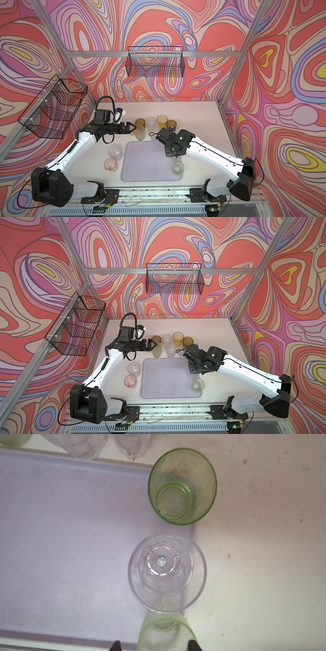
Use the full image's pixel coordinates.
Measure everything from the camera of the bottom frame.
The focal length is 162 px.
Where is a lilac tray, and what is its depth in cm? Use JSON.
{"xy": [30, 539], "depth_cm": 25.4}
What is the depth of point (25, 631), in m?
0.27
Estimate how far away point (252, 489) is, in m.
0.25
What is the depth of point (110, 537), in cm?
25.5
